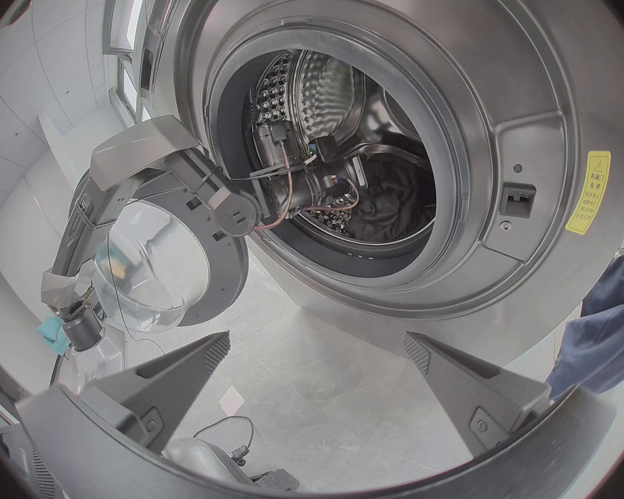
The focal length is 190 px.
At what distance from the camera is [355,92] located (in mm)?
299

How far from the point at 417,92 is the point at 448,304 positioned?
0.692 ft

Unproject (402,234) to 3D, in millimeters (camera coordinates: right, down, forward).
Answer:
(160, -26, 311)

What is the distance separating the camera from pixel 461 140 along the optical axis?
0.258ft

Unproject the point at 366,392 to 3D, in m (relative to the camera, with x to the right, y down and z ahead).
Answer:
(0.137, 0.361, 0.396)

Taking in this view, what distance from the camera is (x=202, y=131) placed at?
223 millimetres

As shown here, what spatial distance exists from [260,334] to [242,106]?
0.69 m

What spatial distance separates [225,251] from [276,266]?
0.424 ft

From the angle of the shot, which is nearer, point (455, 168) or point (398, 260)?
point (455, 168)

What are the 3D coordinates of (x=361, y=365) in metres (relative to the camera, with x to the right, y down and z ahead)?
(0.132, 0.313, 0.454)

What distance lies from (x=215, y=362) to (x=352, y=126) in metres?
0.46

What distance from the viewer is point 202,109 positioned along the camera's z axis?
0.19 m

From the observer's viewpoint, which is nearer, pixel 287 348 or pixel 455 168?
pixel 455 168

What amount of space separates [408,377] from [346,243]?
1.231 ft

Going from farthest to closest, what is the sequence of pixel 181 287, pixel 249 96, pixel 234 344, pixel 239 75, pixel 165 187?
pixel 234 344, pixel 181 287, pixel 165 187, pixel 249 96, pixel 239 75

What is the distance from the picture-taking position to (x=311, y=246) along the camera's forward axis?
350 millimetres

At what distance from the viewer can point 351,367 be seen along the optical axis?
45.9 centimetres

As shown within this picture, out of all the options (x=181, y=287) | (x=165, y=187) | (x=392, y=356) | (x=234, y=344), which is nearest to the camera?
(x=165, y=187)

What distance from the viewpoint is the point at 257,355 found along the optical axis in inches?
23.40

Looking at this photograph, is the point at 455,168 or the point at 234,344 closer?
the point at 455,168

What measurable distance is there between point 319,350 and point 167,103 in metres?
0.68

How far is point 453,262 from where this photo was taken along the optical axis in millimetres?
144

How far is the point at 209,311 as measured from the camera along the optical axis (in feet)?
1.44
